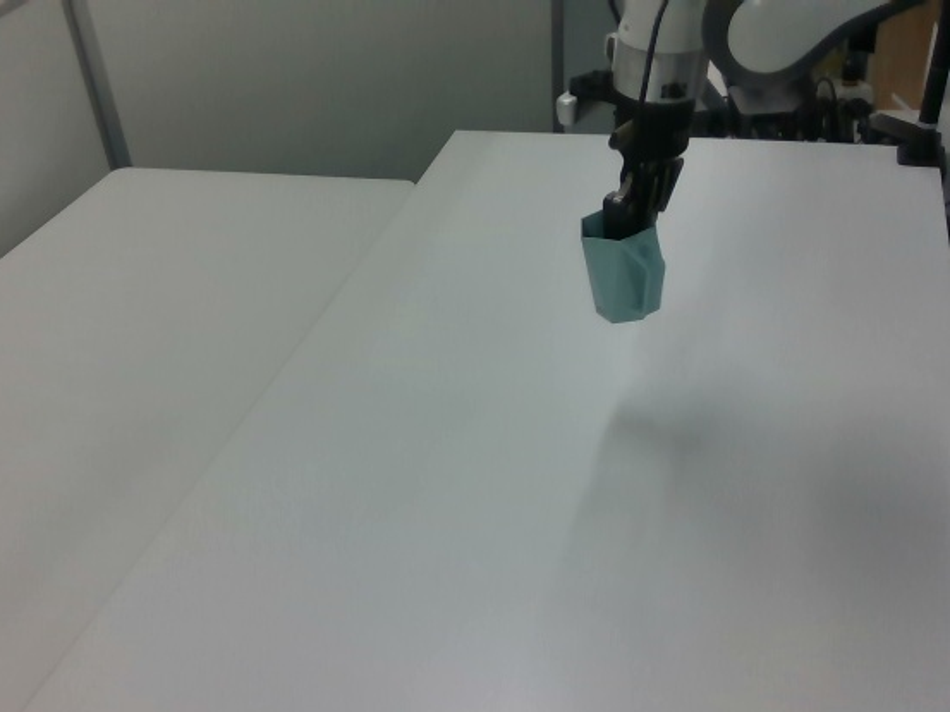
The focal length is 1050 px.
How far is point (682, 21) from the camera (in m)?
0.941
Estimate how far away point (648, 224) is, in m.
1.118
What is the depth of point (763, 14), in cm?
83.4
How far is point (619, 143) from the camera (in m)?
1.044
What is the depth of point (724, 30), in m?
0.855
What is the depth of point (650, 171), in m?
1.058
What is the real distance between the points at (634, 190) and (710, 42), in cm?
20.4
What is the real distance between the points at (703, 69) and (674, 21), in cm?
6.4
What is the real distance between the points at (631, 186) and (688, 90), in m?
0.109
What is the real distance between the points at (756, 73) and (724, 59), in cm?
2.9
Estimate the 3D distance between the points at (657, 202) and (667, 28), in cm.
19.9
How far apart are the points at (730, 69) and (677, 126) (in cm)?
14.0
